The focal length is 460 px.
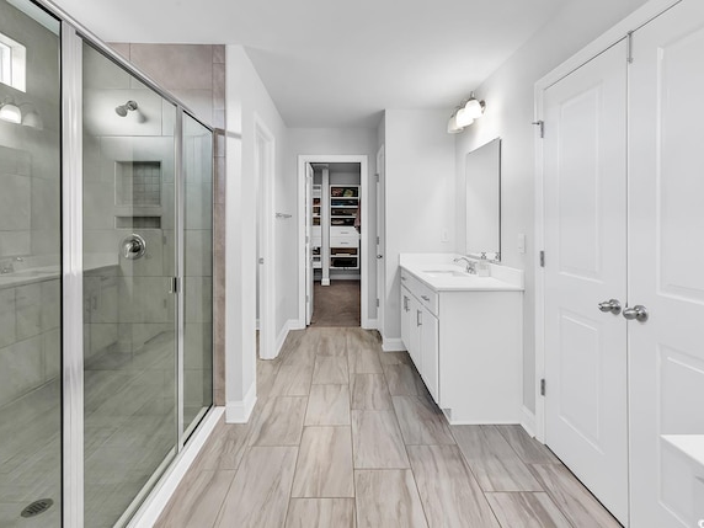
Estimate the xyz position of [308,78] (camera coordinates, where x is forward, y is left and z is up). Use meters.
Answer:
(3.61, 0.35, 1.47)

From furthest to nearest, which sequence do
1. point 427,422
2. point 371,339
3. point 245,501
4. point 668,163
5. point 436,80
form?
point 371,339
point 436,80
point 427,422
point 245,501
point 668,163

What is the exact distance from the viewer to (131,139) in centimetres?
189

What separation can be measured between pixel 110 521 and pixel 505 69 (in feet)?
11.3

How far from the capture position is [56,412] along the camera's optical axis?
4.54 ft

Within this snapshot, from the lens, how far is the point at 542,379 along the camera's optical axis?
266 cm

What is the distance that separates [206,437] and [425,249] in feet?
9.06

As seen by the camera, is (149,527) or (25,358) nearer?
(25,358)

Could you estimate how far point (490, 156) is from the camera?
350 centimetres

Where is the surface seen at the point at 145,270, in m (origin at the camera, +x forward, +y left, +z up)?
(2.08, 0.94, -0.03)

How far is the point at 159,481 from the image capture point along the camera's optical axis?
208 cm

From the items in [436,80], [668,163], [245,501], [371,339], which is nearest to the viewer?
[668,163]

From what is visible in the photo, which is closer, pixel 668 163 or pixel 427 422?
pixel 668 163

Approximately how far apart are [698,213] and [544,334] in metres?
1.24

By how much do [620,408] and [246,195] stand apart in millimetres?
2389

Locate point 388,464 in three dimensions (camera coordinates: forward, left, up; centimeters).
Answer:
(241, -19, -105)

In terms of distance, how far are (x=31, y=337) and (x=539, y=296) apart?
7.97 ft

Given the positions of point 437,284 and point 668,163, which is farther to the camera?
point 437,284

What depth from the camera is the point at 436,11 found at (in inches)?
99.2

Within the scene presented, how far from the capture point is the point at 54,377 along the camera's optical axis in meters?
1.38

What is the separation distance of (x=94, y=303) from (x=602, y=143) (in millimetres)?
2174

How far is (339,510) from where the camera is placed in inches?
79.3

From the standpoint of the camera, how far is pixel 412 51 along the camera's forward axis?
3085mm
